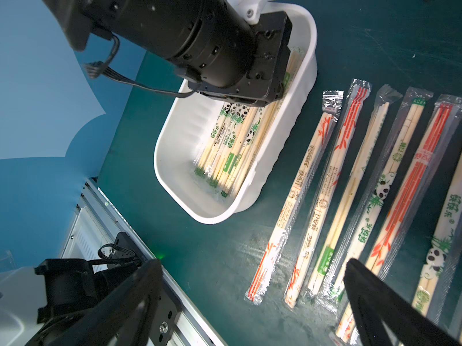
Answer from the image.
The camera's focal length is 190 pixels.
gap fingertips the white storage box at x=194, y=112 ... 27.1 cm
